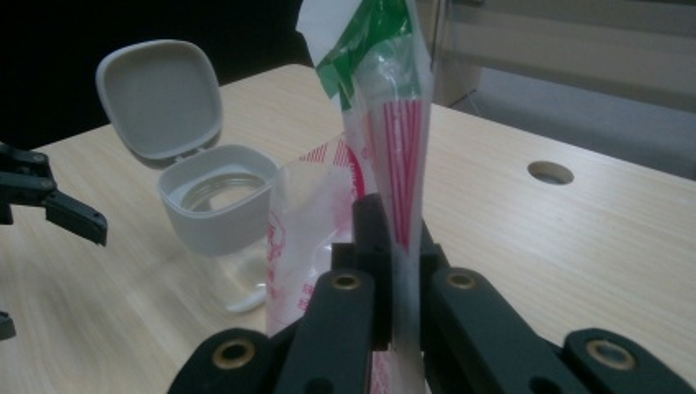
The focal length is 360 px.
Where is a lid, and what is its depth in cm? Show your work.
Pixel: (158, 89)
Endpoints: (143, 43), (180, 155)
Size in pixels = √((180 - 143)² + (155 - 43)²) = 118 px
Real size ≈ 7.7 cm
Depth = focal length · real size / size in pixels = 360 · 7.7 / 118 = 23.5 cm
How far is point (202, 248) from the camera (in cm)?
22.9
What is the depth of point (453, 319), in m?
0.061
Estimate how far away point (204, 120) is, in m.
0.273
